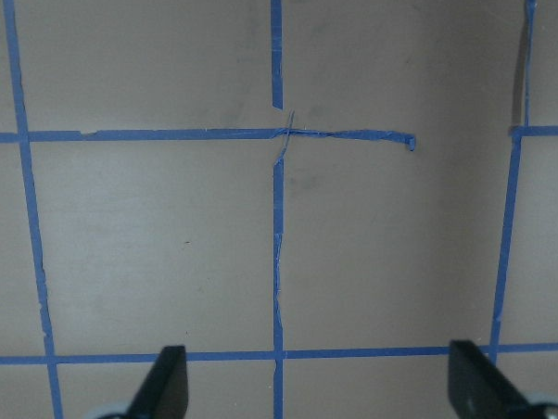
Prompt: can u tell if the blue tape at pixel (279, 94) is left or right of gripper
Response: Left

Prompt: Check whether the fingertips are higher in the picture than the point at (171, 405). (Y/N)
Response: Y

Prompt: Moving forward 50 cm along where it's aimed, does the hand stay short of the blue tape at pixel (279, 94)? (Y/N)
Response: N

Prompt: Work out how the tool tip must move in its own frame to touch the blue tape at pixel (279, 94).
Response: Left 1.8 cm, then up 13.0 cm, then forward 26.4 cm

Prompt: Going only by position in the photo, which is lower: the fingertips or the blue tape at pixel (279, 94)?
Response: The fingertips

